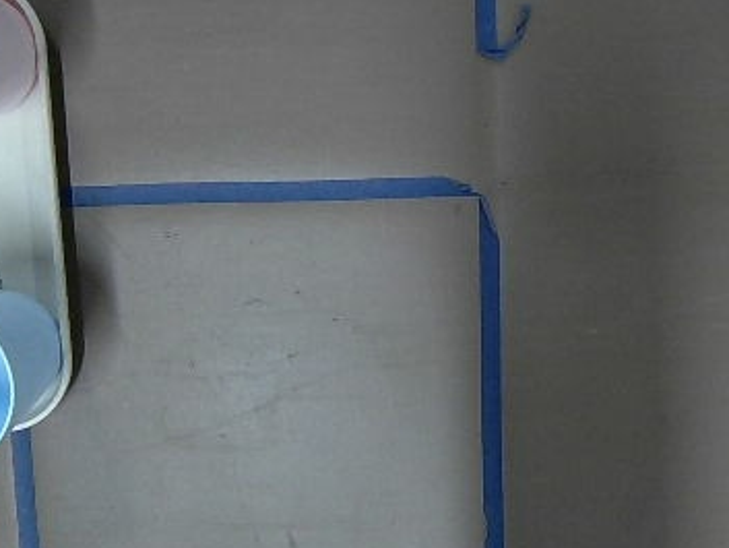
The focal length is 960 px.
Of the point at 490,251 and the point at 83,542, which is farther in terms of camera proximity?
the point at 83,542

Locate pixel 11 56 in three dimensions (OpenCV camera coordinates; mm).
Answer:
(-154, -95, 430)

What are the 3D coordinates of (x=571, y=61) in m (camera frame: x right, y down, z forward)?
(0.100, -0.103, 0.457)

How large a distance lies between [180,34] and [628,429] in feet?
0.974

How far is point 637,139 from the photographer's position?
0.460 meters

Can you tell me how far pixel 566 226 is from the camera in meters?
0.469

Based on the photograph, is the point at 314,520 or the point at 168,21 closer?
the point at 168,21

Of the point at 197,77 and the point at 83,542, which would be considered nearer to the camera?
the point at 197,77

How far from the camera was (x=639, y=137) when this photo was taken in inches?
18.12

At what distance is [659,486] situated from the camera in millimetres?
485

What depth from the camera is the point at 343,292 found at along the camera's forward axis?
482 millimetres

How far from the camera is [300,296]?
0.484 m

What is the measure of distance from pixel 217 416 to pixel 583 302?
19.4 centimetres

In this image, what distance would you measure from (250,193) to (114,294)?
86mm

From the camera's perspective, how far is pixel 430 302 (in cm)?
48.0

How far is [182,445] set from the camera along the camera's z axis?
500 millimetres

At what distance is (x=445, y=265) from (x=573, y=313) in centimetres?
6.9

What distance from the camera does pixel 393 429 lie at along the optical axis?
1.610 feet

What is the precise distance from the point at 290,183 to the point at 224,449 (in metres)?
0.141

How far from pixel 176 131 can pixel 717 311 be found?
28.3 cm

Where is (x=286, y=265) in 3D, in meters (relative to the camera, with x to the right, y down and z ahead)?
(-0.039, -0.004, 0.482)
